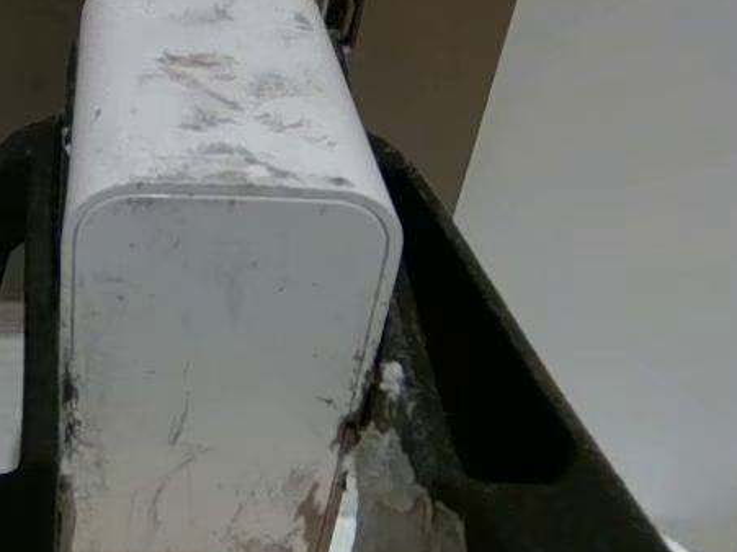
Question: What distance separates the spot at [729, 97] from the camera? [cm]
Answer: 19.8 cm

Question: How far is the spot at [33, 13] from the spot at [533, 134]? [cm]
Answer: 8.9 cm

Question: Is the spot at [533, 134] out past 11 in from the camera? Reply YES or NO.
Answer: NO

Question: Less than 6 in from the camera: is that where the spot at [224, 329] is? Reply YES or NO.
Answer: YES

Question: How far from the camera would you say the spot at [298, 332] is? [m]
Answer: 0.102 m

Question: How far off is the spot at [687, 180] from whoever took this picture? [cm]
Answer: 20.7 cm

